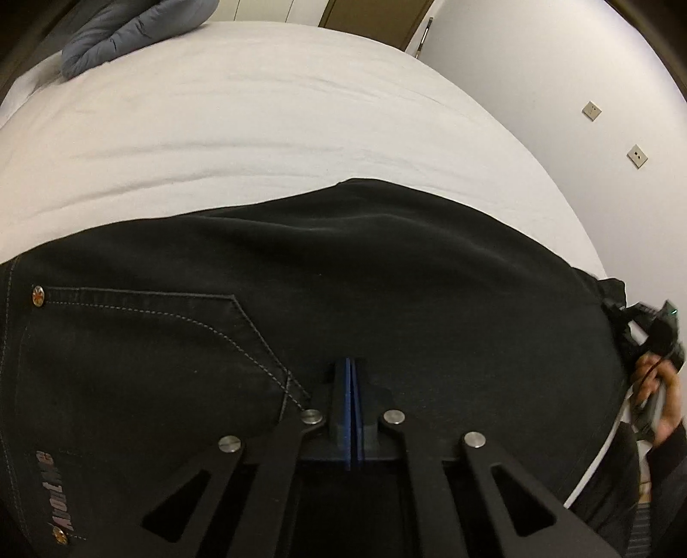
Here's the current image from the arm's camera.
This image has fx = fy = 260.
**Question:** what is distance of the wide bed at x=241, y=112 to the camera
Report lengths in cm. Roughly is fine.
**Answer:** about 17 cm

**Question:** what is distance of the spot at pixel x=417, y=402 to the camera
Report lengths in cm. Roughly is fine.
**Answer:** about 11 cm

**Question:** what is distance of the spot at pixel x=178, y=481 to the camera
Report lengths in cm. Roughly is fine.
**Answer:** about 5 cm

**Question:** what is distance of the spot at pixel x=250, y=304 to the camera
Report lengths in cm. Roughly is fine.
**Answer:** about 11 cm

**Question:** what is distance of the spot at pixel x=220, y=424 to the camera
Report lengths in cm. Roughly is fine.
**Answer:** about 8 cm

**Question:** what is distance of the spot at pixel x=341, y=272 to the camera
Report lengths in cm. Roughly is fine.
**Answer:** about 13 cm

